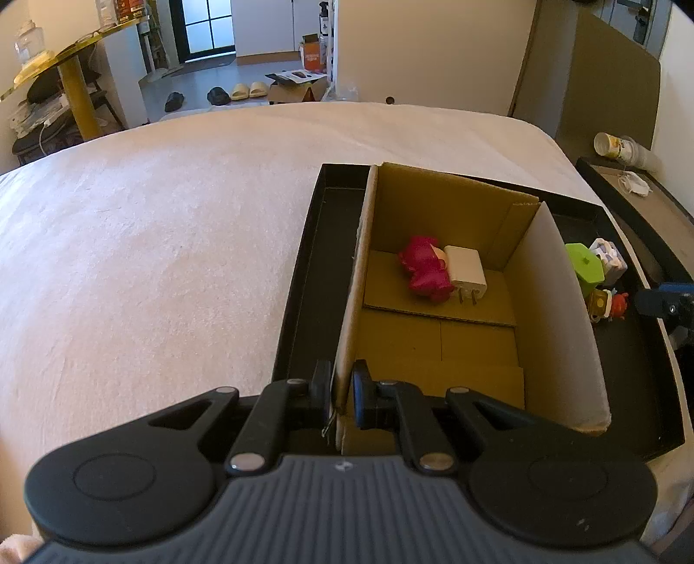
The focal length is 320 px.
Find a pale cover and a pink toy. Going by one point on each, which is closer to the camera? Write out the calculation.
Pale cover: at (173, 243), depth ≈ 31.6 cm
Pink toy: at (423, 268), depth ≈ 25.2 cm
Depths: 25.2 < 31.6
Closer to the camera: pink toy
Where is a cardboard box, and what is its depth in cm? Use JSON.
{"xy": [559, 312], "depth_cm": 18.3}
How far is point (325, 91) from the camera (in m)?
1.295
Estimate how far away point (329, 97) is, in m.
1.216
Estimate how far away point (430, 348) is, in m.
0.241
